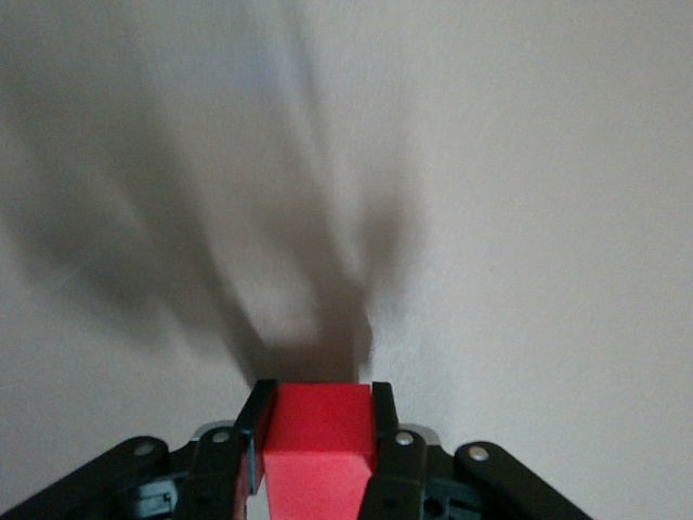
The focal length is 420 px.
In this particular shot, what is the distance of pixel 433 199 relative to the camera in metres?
0.153

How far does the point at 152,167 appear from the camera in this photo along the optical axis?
14.0 cm

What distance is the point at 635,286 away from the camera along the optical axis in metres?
0.173

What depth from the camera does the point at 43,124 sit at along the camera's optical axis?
0.432 feet

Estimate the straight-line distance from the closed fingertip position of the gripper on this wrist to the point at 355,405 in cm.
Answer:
3.2

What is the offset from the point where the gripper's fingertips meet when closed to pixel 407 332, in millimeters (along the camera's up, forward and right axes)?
(35, 7, 34)

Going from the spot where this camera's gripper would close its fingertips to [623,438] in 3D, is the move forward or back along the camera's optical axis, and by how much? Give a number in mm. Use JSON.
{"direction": "forward", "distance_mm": 39}

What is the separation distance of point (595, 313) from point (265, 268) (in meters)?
0.138

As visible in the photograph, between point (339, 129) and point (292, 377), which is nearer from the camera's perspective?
point (339, 129)

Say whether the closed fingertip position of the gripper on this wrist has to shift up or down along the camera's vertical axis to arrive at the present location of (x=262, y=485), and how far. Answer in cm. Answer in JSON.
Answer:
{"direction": "down", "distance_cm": 3.8}

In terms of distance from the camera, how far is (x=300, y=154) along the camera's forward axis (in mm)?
143

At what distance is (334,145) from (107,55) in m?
0.074

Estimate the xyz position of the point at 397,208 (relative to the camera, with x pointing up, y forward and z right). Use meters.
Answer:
(0.020, 0.153, 0.017)

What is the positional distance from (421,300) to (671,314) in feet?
0.368

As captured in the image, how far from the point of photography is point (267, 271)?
15.7 cm

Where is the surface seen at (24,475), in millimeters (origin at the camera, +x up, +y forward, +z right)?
(-90, 178, -139)

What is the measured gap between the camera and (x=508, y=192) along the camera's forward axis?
154mm

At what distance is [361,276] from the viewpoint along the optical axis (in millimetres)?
161

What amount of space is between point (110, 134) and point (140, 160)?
1.1 cm

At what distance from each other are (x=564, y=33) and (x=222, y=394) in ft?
0.600

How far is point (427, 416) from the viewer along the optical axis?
7.37 inches

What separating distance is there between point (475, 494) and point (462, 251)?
0.281ft

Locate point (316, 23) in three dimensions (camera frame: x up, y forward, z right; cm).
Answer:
(7.5, 12.9, -1.0)
